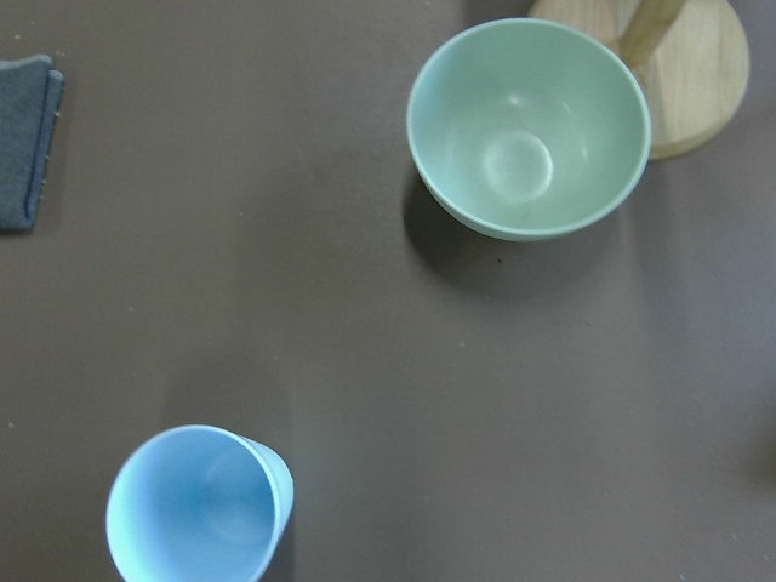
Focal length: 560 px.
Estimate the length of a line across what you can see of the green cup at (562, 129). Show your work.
Real size ≈ 13.4 cm
Edges: (408, 129), (649, 129)
Size in the image = 649 - 408 = 241 px
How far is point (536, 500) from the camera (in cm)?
31.8
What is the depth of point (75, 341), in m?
0.350
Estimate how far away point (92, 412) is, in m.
0.339
